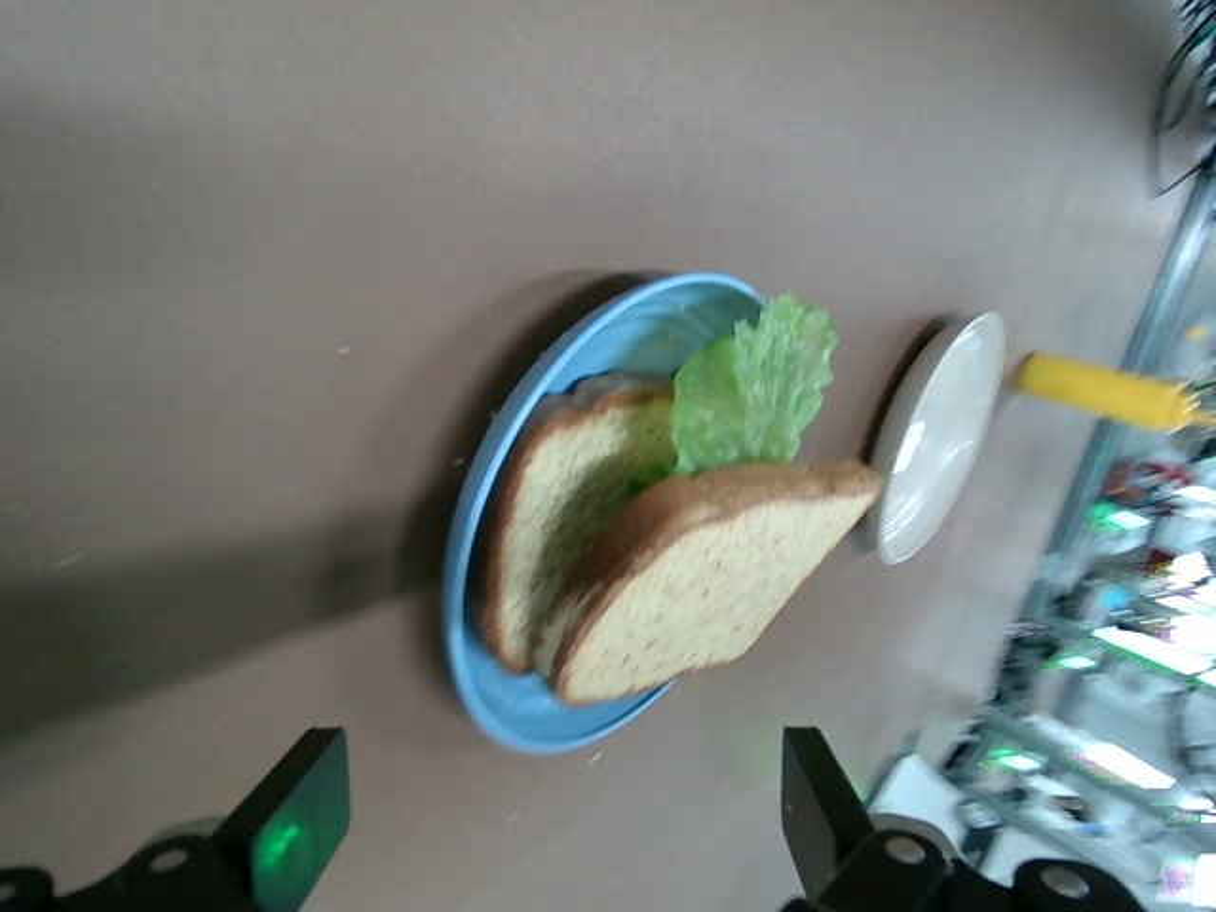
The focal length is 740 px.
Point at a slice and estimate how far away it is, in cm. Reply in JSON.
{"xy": [694, 569], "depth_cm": 25.6}
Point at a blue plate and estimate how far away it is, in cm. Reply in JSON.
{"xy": [648, 331], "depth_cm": 28.2}
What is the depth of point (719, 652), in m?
0.316
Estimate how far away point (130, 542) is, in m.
0.177
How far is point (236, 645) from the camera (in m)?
0.207
